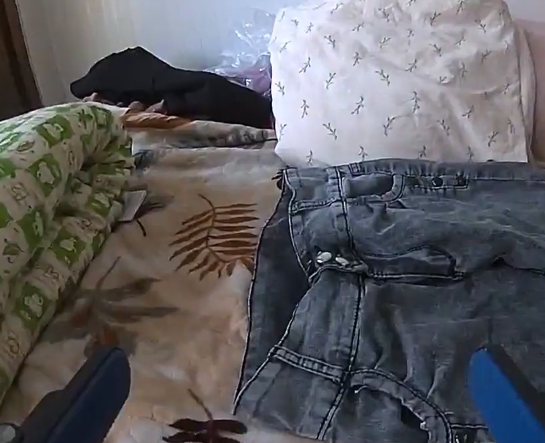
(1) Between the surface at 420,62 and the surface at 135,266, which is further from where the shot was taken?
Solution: surface at 420,62
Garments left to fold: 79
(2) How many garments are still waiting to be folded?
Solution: 79 garments
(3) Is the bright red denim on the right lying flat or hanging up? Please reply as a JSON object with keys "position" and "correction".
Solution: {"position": "lying flat", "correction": "the denim is dark grey, not bright red"}
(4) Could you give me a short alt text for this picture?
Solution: Denim garment laid on a bed
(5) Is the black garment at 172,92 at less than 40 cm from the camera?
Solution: No.
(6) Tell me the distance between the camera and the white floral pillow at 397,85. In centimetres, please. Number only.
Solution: 55.3
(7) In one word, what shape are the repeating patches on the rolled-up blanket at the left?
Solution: Square
